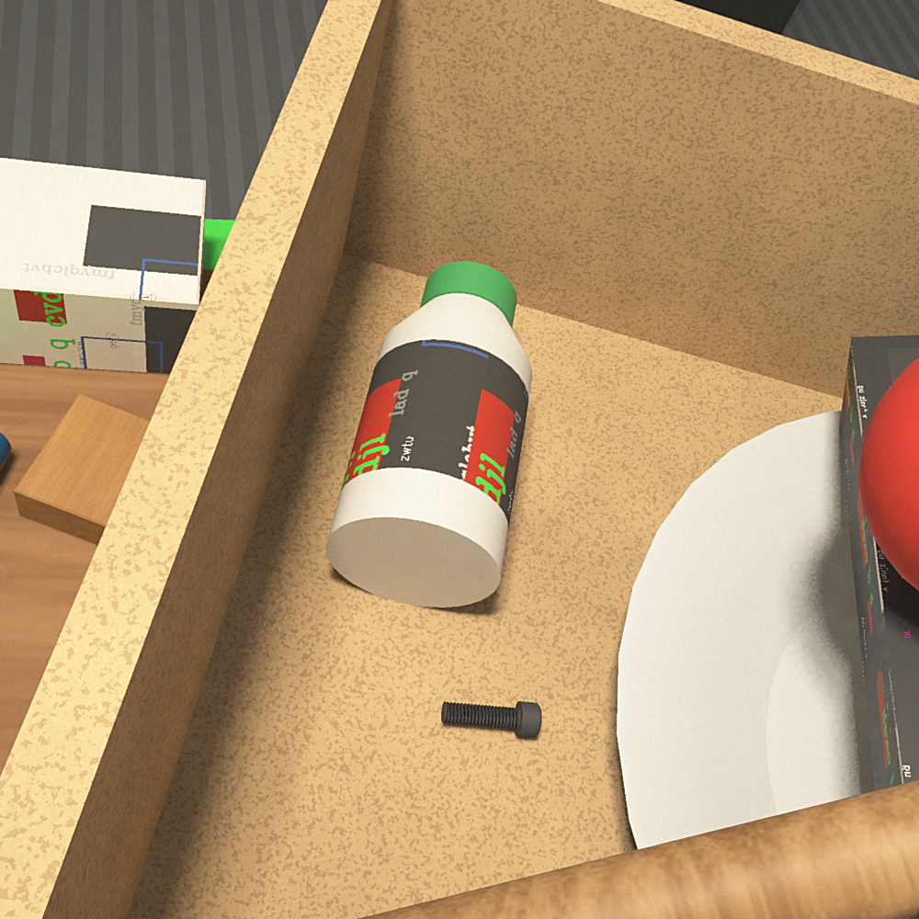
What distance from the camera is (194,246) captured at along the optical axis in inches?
11.80

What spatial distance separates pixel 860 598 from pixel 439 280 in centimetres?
15.4

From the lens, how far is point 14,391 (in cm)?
30.1

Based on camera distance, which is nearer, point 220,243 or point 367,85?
point 367,85

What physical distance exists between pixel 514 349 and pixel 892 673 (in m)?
0.131

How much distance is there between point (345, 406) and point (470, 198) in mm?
78

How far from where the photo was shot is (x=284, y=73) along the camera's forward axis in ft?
5.672

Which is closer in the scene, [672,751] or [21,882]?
[21,882]

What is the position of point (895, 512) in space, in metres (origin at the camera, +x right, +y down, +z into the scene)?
(0.092, 0.011, 0.215)

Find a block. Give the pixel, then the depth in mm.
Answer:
[82, 469], 277 mm

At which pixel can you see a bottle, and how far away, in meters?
[437, 448], 0.264 meters

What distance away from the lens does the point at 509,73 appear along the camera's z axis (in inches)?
11.34

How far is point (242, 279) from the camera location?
189 mm

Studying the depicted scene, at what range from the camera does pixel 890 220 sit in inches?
12.11

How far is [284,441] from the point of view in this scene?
310 millimetres

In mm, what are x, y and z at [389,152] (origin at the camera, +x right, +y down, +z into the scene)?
(-22, -96, 317)

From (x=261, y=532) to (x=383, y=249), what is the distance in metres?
0.115

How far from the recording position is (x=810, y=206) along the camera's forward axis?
0.308 metres

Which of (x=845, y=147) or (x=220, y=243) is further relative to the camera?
(x=220, y=243)
